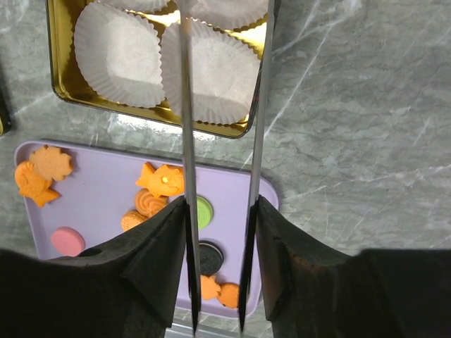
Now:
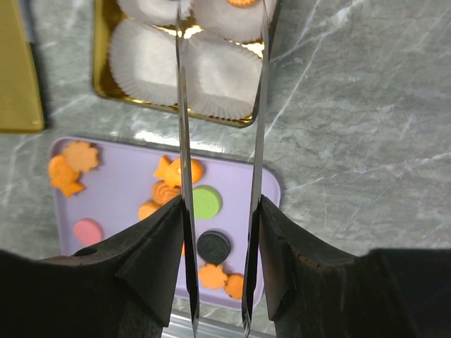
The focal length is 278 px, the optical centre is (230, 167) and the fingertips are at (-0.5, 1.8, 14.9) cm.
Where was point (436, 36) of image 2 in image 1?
out of view
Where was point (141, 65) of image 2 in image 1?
[114, 58]
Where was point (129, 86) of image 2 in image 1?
[102, 84]
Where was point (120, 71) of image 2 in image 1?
[89, 66]
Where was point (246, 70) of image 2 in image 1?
[239, 65]
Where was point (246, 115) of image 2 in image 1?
[240, 118]
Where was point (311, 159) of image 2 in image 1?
[313, 166]
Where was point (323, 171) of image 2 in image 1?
[325, 179]
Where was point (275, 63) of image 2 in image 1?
[274, 57]
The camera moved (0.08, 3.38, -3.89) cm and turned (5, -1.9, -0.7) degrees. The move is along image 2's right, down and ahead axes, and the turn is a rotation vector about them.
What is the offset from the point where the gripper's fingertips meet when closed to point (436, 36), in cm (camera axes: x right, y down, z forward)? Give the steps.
Match in image 1: out of view, so can't triangulate
Depth ≈ 26.0 cm
Right of the camera ≈ 19.5 cm
Down from the camera ≈ -12.5 cm
Offset = (right, down, depth) - fingertips = (19.5, -12.5, 26.0) - (-0.5, 1.8, 14.9) = (20.0, -14.3, 11.1) cm
Between the fingers? no
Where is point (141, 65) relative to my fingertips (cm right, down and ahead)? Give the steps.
Match in image 1: (114, 58)
Lens distortion: small
Corrected for the turn = (114, 58) rotated by (-5, 1.9, 0.7) degrees = (129, 85)
Shift in y = 85 - 65 = 20 px
Pixels from centre = 85 - 167 = -82 px
Depth = (focal length × move down - pixels from centre × move ahead) / shift = (278 × 3.38 - (-82) × (-3.89)) / 20 = (939.64 - 318.98) / 20 = 620.66 / 20 = 31.0 cm
Right of the camera ≈ -10.1 cm
Down from the camera ≈ -11.6 cm
Offset = (right, down, depth) - fingertips = (-10.1, -11.6, 31.0) - (-0.5, 1.8, 14.9) = (-9.6, -13.4, 16.1) cm
Between the fingers? no
